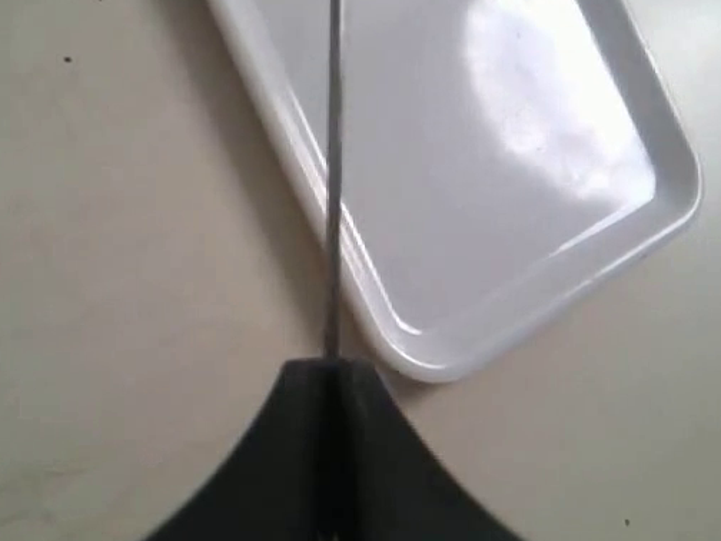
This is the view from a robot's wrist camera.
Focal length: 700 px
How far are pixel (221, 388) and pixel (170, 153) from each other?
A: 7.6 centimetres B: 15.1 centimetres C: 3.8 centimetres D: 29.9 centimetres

A

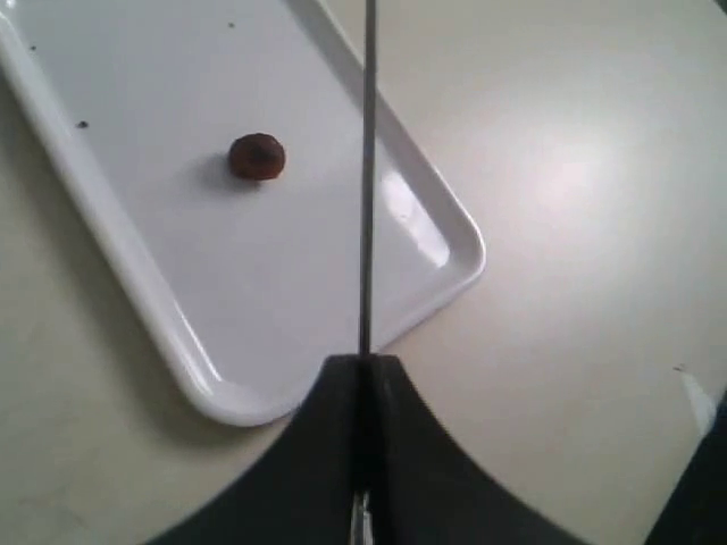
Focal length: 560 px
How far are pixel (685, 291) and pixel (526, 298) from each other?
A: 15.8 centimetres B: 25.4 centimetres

A

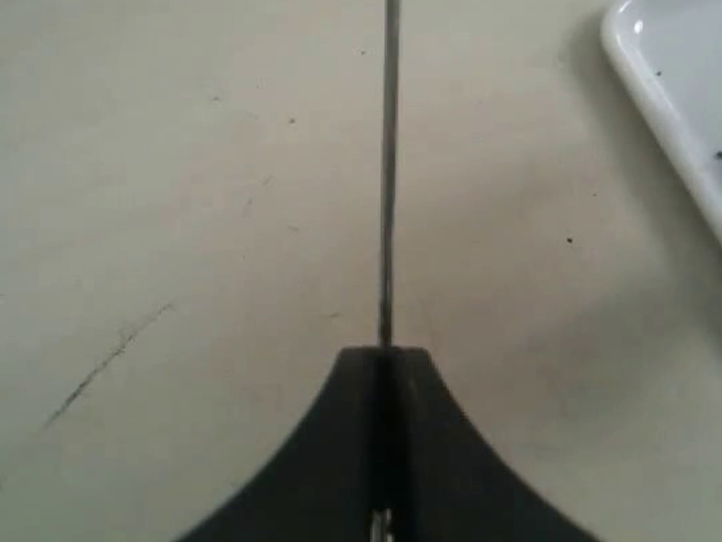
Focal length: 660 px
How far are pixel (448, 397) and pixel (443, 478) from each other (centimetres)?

2.2 centimetres.

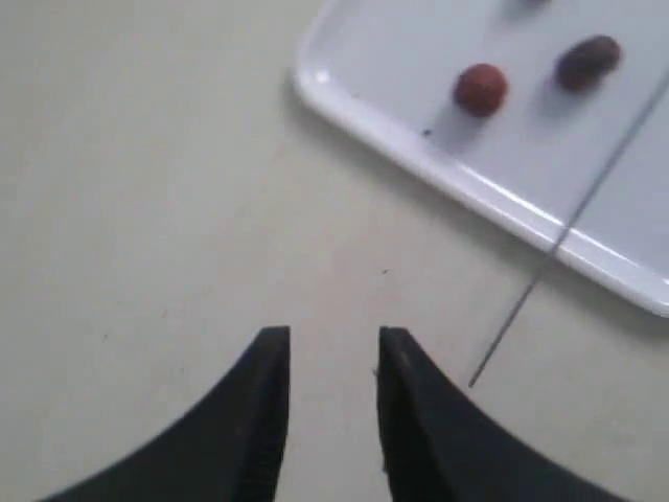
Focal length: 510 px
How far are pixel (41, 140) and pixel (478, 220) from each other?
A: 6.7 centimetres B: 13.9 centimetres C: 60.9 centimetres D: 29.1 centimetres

D

